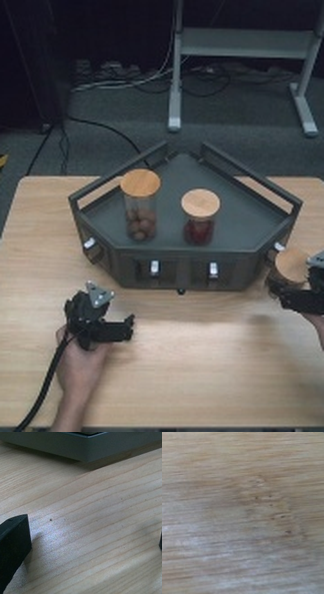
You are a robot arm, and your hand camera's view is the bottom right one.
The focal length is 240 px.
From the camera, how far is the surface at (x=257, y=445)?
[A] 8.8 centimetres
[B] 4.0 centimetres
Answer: [A]
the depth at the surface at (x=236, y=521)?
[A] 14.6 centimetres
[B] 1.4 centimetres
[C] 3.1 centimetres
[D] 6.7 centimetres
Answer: [D]
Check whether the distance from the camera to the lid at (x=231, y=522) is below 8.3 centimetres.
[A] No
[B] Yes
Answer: [B]
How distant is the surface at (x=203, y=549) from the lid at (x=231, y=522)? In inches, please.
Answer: 0.5 inches.
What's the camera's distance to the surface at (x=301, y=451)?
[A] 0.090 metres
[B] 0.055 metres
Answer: [A]
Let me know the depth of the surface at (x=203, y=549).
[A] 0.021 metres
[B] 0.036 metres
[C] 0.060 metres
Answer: [C]
